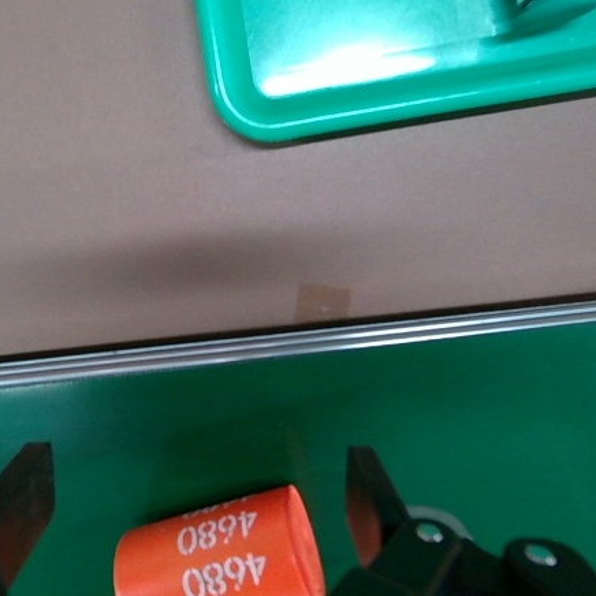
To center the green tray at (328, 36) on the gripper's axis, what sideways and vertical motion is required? right by 57 millimetres / up by 165 millimetres
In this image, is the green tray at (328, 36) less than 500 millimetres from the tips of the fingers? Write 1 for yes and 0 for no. 1
